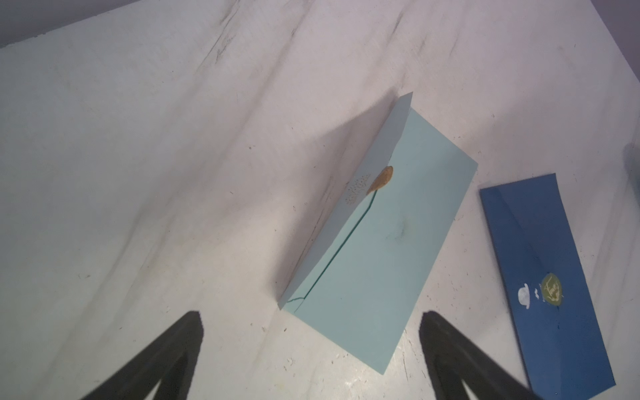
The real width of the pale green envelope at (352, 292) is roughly 111mm.
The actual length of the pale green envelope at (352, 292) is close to 221mm.
